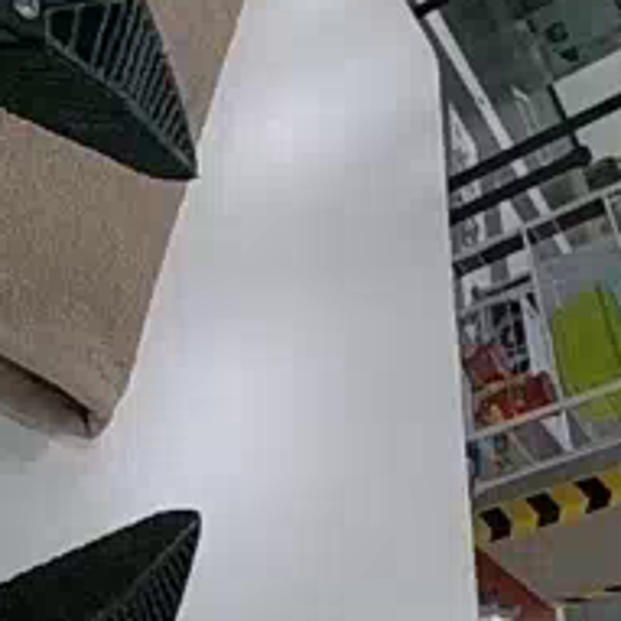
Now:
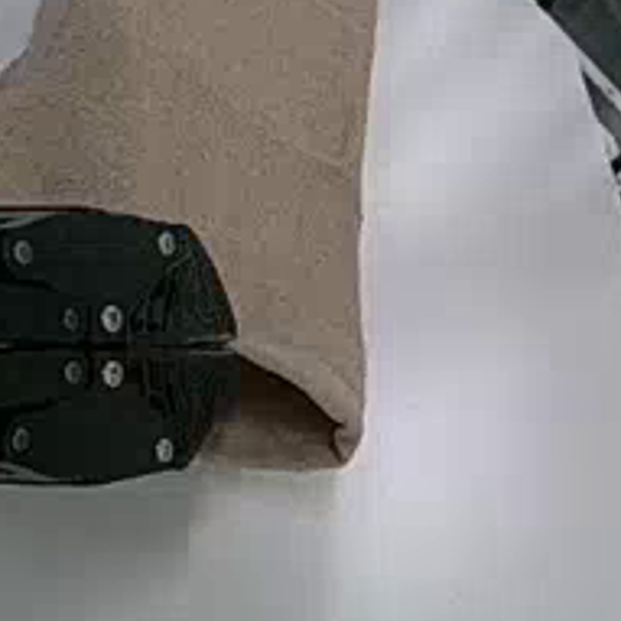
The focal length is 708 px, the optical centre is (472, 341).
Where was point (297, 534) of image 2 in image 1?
[70, 454]
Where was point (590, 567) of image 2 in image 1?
[333, 526]
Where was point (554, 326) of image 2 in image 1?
[351, 319]
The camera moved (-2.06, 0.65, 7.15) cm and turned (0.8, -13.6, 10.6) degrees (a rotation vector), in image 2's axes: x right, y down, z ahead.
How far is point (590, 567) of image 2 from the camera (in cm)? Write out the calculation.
Same point in image 1: (333, 526)
Lens distortion: small
With the camera's turn undone = (333, 526) rotated by (-0.8, 13.6, -10.6) degrees = (539, 541)
Disparity in x = 539 - 590 = -51 px
Pixels from centre = 539 - 472 = 67 px
Depth = (focal length * move right - pixels from centre * move ahead) / disparity = (708 * (-2.06) - 67 * 7.15) / (-51) = (-1458.48 - 479.05) / (-51) = -1937.53 / (-51) = 38.0 cm
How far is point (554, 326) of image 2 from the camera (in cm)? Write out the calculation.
Same point in image 1: (351, 319)
Lens distortion: small
With the camera's turn undone = (351, 319) rotated by (-0.8, 13.6, -10.6) degrees = (518, 336)
Disparity in x = 518 - 554 = -36 px
Pixels from centre = 518 - 472 = 46 px
Depth = (focal length * move right - pixels from centre * move ahead) / disparity = (708 * (-2.06) - 46 * 7.15) / (-36) = (-1458.48 - 328.9) / (-36) = -1787.38 / (-36) = 49.6 cm
